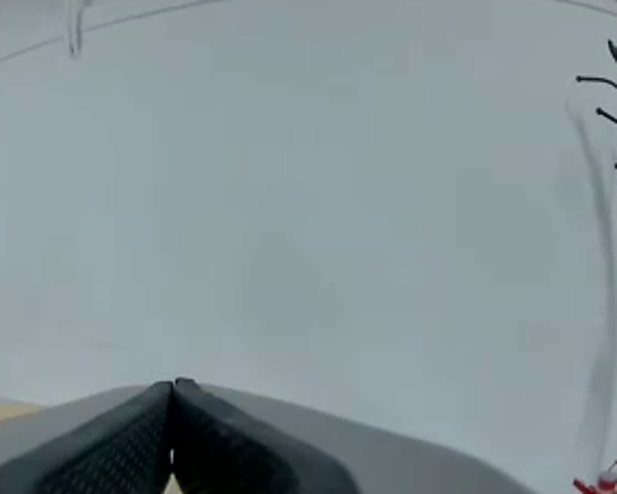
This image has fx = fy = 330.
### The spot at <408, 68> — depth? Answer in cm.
about 98.7 centimeters

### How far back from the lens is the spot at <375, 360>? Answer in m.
about 0.888 meters

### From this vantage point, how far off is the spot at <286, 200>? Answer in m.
about 0.892 meters

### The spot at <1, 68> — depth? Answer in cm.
about 78.3 centimeters

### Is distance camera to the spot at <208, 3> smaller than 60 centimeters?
no

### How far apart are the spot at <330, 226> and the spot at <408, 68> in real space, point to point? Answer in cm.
about 56.5 centimeters

